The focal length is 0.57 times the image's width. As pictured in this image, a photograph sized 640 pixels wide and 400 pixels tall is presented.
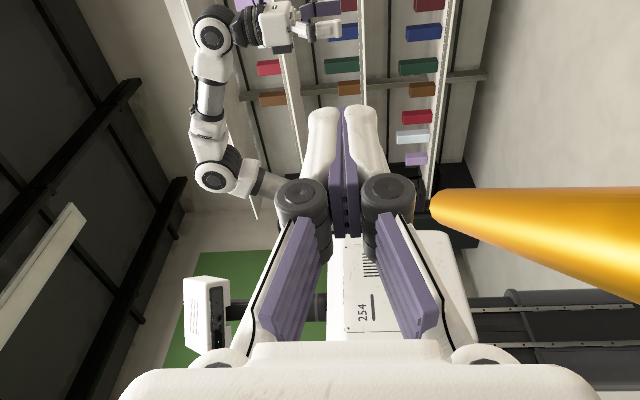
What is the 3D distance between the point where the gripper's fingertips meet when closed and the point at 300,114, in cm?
352.4

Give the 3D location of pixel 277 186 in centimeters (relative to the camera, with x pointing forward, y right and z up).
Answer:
(87.2, -10.0, 3.2)

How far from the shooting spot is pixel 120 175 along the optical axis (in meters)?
4.30

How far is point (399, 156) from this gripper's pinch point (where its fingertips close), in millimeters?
4279

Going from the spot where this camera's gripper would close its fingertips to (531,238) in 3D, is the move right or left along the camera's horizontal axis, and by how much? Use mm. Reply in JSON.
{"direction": "right", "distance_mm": 78}

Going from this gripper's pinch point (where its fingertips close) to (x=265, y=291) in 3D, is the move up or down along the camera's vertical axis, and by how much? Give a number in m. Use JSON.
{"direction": "down", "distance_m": 0.037}

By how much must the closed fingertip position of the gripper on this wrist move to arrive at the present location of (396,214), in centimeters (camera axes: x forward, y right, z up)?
(-3.8, 1.1, -2.0)

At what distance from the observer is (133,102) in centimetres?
452.8

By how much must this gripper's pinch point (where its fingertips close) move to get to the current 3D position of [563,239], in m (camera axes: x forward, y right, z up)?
(-0.007, 0.075, -0.030)

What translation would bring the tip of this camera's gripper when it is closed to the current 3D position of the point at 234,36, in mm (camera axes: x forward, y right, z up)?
(488, -153, 258)

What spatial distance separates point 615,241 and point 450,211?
0.591 feet

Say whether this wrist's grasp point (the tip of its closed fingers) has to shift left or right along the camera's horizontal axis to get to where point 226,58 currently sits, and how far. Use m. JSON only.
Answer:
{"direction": "left", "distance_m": 0.177}

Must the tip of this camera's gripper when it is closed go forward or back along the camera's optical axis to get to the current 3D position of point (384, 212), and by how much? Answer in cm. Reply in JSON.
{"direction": "back", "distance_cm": 3.8}

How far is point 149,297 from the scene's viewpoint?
4.74m

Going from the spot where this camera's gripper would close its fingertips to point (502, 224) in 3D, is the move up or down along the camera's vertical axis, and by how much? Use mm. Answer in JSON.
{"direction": "down", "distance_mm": 29}

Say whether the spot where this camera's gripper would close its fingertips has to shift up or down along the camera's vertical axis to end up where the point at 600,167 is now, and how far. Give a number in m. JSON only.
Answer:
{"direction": "up", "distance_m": 0.155}

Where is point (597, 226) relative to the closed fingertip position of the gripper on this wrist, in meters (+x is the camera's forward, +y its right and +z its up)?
(-0.023, 0.075, -0.025)

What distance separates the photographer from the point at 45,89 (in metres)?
3.32

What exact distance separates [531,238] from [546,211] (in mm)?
14
